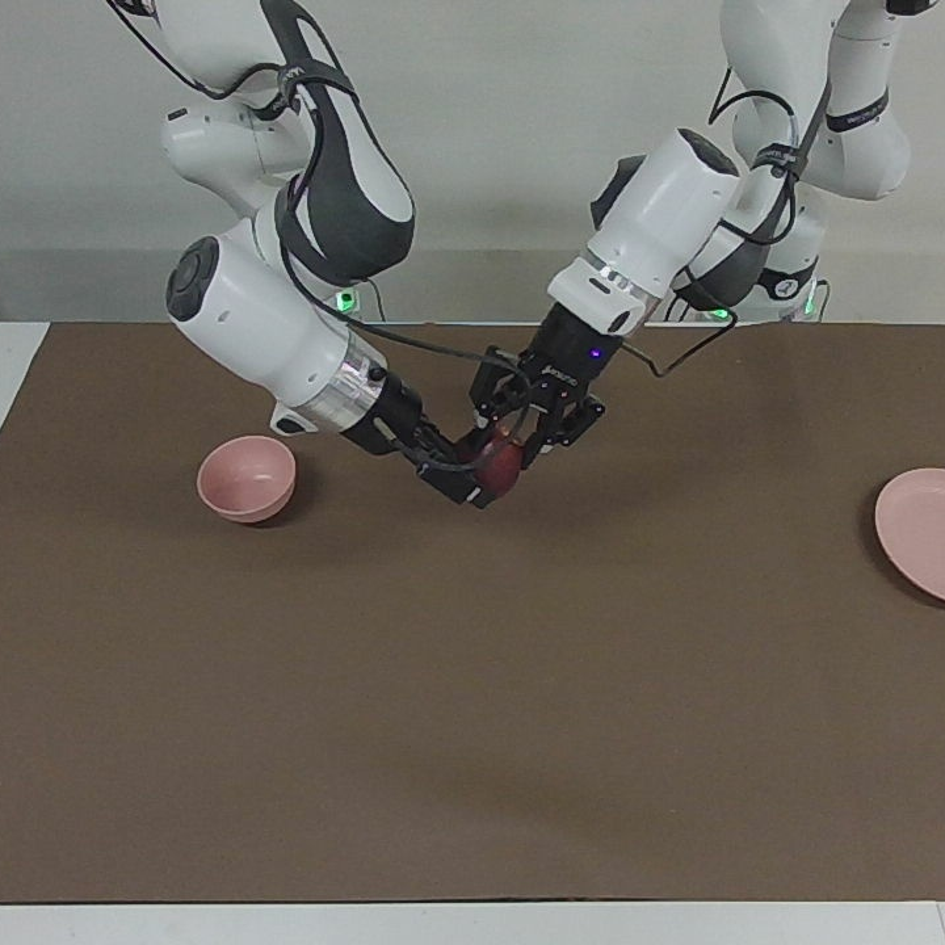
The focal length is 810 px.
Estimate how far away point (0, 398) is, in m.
1.14
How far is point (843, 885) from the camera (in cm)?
78.8
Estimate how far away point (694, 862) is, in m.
0.80
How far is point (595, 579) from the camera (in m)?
0.99
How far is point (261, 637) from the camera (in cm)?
93.9
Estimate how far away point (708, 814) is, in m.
0.82
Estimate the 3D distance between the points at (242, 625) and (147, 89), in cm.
120.4
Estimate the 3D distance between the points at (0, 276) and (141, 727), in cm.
155.1
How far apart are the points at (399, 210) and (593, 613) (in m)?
0.53
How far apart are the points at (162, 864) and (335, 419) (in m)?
0.48
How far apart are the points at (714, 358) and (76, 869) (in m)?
1.01
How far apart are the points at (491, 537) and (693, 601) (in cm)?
26.0
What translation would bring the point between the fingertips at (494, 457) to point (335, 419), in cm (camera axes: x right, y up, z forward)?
-13.3, 3.0, -13.0
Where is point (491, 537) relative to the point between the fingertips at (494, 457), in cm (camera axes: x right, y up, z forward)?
-0.9, -9.8, 19.5
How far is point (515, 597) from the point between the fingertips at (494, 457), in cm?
22.2
